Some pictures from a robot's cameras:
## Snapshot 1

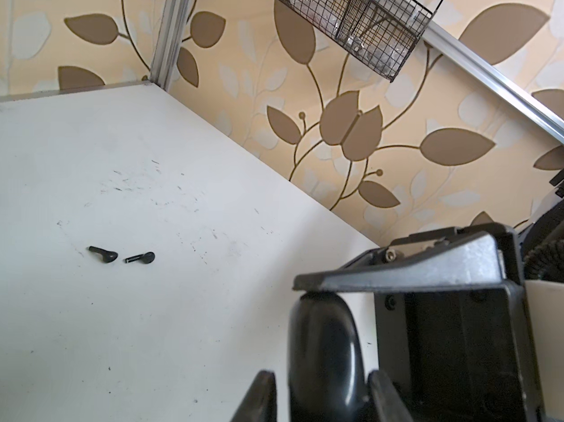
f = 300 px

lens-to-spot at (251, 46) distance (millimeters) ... 719
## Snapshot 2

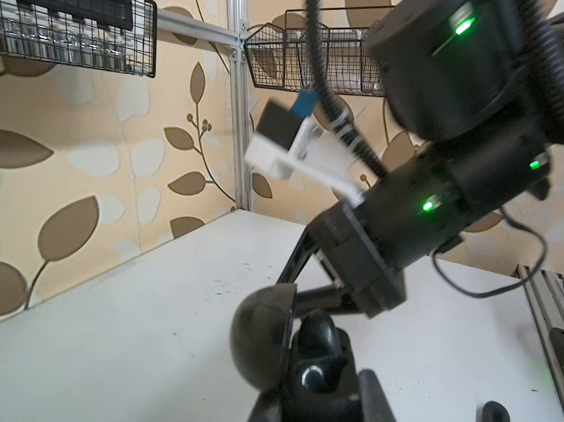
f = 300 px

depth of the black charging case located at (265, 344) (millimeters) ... 87
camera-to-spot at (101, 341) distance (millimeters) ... 431
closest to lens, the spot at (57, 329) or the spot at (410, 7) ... spot at (410, 7)
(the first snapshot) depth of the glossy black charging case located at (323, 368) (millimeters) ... 71
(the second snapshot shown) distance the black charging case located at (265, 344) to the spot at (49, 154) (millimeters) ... 564
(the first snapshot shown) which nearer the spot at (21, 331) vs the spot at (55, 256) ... spot at (21, 331)
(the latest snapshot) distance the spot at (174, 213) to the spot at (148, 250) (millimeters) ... 94
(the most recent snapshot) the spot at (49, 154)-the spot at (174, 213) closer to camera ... spot at (49, 154)
